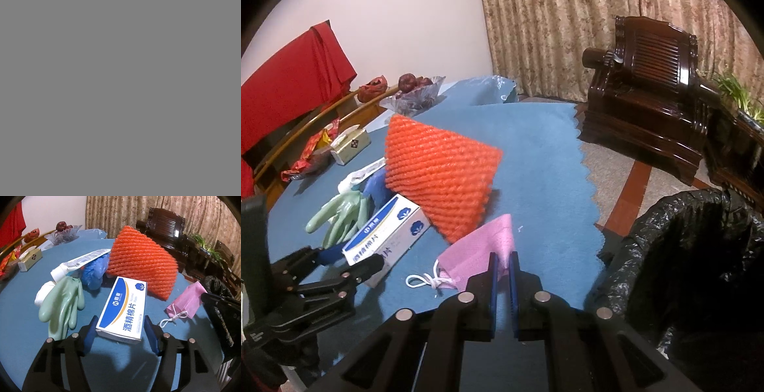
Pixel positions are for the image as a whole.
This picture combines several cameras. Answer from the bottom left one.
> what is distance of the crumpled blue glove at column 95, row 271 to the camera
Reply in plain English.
The camera sees the crumpled blue glove at column 95, row 271 at a depth of 150 millimetres.
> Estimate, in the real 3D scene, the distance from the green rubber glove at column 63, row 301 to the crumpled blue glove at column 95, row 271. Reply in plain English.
The segment joining the green rubber glove at column 63, row 301 and the crumpled blue glove at column 95, row 271 has a length of 72 millimetres.
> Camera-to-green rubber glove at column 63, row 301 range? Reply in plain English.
The green rubber glove at column 63, row 301 lies at roughly 113 millimetres from the camera.
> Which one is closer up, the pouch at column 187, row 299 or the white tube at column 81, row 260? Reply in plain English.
The pouch at column 187, row 299 and the white tube at column 81, row 260 differ in depth, and the closer of them is the pouch.
